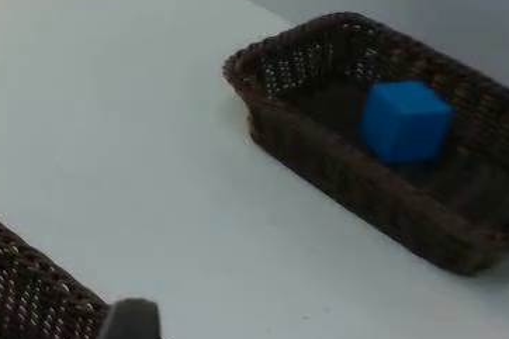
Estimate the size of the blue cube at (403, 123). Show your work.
Real size ≈ 7.0 cm
Edges: (362, 123), (449, 123)
Size in pixels = 449 − 362 = 87 px
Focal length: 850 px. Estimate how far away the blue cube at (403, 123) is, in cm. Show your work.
Depth = focal length × real size ÷ size in pixels = 850 × 7.0 ÷ 87 = 68.4 cm
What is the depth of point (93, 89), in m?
0.83
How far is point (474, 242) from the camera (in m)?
0.60
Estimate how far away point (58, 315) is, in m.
0.54
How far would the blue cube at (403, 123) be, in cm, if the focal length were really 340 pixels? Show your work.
Depth = focal length × real size ÷ size in pixels = 340 × 7.0 ÷ 87 = 27.4 cm
